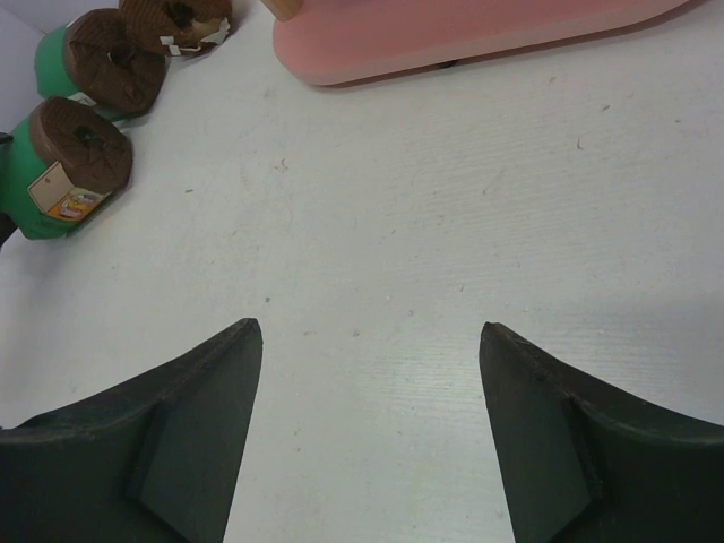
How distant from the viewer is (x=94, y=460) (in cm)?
6.3

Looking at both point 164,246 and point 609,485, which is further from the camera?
point 164,246

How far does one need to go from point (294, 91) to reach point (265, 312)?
0.222m

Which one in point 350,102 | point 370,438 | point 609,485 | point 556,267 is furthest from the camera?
point 350,102

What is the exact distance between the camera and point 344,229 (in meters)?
0.384

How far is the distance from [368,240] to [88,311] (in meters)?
0.352

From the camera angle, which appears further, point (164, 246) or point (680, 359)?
point (164, 246)

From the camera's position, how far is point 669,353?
0.794 ft

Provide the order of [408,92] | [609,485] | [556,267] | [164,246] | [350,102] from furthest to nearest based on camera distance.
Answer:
1. [164,246]
2. [350,102]
3. [408,92]
4. [556,267]
5. [609,485]

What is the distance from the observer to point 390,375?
0.322 metres

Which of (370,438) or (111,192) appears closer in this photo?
(370,438)

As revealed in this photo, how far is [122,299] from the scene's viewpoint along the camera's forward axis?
0.512m

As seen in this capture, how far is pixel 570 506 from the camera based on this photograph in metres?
0.079

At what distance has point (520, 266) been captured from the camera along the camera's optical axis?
298 mm

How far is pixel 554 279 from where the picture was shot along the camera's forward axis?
0.285m

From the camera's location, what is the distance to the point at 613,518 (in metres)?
0.065

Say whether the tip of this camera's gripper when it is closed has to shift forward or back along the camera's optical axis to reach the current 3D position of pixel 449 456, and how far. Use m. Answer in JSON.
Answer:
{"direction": "forward", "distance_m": 0.135}

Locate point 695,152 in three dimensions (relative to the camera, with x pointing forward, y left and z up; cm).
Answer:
(26.6, -18.7, 6.7)

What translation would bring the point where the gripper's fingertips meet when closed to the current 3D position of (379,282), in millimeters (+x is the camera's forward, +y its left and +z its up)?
(201, -11, 10)

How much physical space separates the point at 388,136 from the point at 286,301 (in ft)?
0.507

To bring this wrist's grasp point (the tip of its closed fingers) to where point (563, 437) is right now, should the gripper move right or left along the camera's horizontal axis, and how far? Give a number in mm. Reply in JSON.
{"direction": "right", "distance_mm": 32}

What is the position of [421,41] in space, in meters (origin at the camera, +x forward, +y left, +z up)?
(0.368, -0.045, 0.174)

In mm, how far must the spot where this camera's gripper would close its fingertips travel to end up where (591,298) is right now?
176

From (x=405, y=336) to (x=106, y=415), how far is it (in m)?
0.258

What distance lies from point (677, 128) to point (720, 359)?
0.439 ft

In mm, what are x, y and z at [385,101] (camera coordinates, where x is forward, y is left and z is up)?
(407, -20, 142)

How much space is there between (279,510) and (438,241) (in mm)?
212
